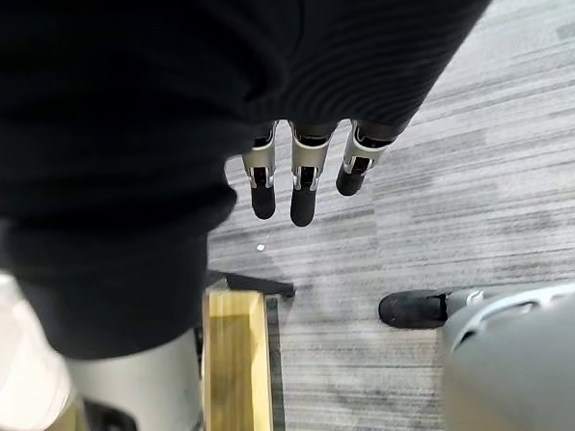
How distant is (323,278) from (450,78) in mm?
451

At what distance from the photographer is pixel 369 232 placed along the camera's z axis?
55.3cm

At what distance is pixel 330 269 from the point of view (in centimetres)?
56.2

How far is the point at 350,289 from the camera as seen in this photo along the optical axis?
1.773ft

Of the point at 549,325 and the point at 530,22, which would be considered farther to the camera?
the point at 530,22

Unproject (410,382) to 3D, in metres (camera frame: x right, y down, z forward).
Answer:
(0.206, 0.280, 0.475)

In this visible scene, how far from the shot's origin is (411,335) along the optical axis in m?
0.491

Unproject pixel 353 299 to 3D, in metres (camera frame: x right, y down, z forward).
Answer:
(0.122, 0.156, 0.535)

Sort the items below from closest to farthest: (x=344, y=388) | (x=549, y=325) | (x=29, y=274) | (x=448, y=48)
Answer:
(x=29, y=274), (x=448, y=48), (x=549, y=325), (x=344, y=388)

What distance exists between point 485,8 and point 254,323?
0.500m

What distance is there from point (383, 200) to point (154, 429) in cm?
55.0

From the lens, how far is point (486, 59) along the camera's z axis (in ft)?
1.823

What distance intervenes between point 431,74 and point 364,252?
1.636ft

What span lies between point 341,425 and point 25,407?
0.500m

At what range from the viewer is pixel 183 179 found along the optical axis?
0.160 feet

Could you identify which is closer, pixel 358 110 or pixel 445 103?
pixel 358 110

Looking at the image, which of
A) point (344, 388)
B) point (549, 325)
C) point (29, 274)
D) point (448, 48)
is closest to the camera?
point (29, 274)

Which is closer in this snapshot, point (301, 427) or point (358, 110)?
point (358, 110)

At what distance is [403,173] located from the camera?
1.830ft

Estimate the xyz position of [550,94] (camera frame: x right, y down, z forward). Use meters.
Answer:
(0.446, -0.204, 0.504)

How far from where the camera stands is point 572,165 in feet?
1.541

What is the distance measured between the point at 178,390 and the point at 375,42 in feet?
0.261

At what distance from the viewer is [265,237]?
62.7 centimetres
